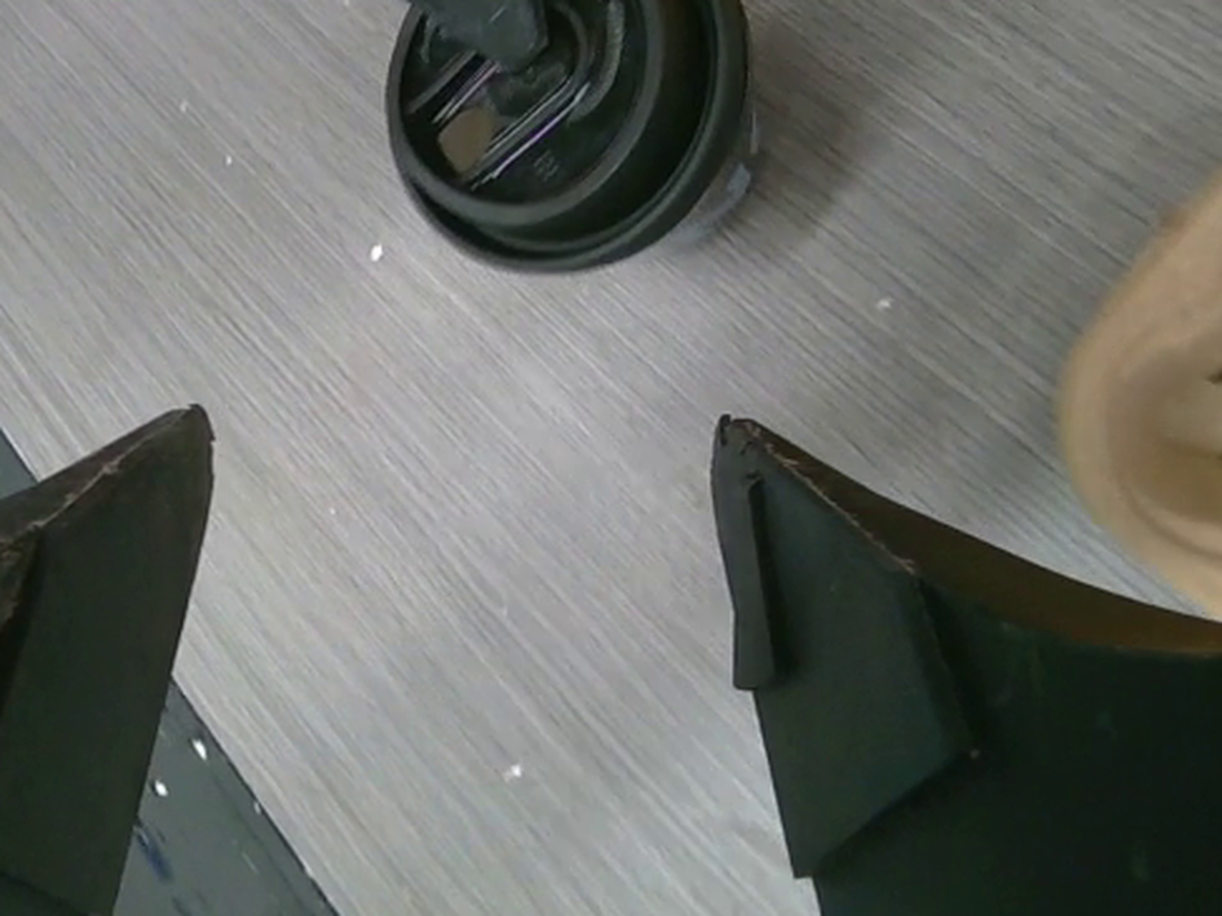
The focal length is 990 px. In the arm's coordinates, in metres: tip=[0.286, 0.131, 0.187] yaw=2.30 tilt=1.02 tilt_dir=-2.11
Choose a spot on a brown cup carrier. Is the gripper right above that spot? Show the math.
Brown cup carrier: pixel (1168, 372)
Spot straight below the gripper: (704, 421)
Gap right in the picture ~ 0.113 m
Gap up in the picture ~ 0.013 m
Picture right, in the arm's axes = (cos(yaw), sin(yaw)) = (cos(2.30), sin(2.30)) = (-0.666, 0.746)
Picture up, in the arm's axes = (-sin(yaw), cos(yaw)) = (-0.746, -0.666)
Move = gap right * picture right + gap up * picture up = 0.113 * (-0.666, 0.746) + 0.013 * (-0.746, -0.666) = (-0.085, 0.076) m
New position = tip + move = (0.286, 0.131) + (-0.085, 0.076) = (0.201, 0.207) m
Length of the move = sqrt((-0.085)**2 + 0.076**2) = 0.114 m
Lined up (within 0.02 m)? 0.114 >= 0.02, so no
